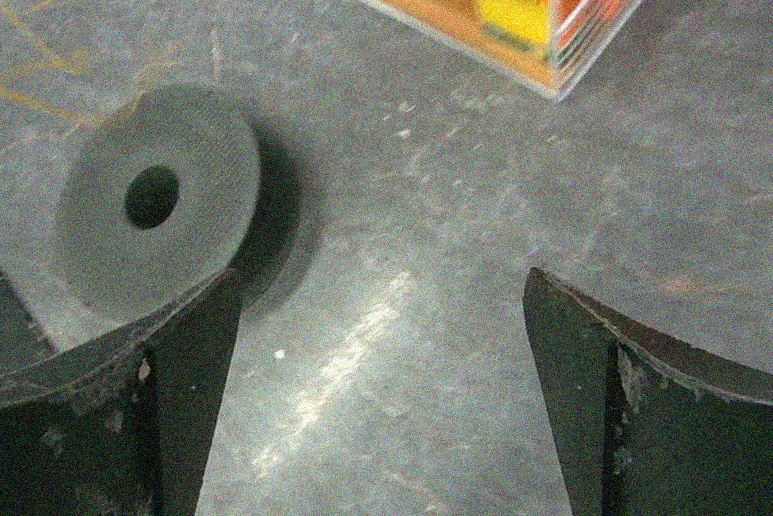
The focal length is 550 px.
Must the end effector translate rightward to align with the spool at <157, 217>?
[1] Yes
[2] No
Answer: 2
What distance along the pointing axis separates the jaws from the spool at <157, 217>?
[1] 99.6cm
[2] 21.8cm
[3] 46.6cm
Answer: 2
